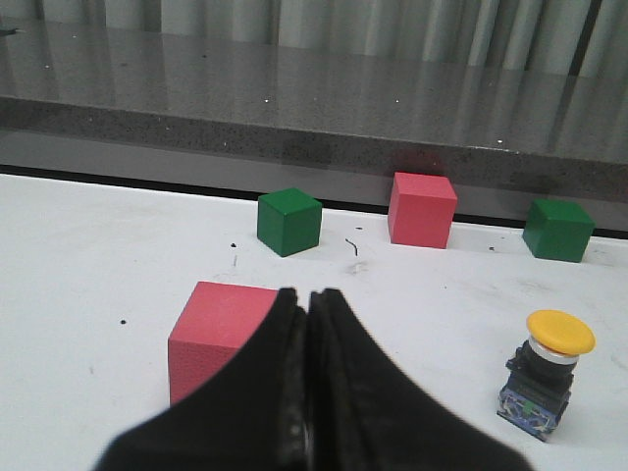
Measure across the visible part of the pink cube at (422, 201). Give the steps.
Physical size ≈ 8.1 cm
Opposite edges: (417, 246), (426, 175)
Size in pixels = √((426 - 417)² + (246 - 175)²) = 72 px
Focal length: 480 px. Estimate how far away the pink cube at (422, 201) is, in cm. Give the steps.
Distance = focal length × physical size / size in pixels = 480 × 8.1 / 72 = 54.0 cm
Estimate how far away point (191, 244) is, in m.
0.485
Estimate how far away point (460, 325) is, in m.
0.409
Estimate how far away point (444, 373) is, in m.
0.356
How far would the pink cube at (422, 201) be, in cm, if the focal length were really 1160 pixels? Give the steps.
Distance = focal length × physical size / size in pixels = 1160 × 8.1 / 72 = 130.5 cm
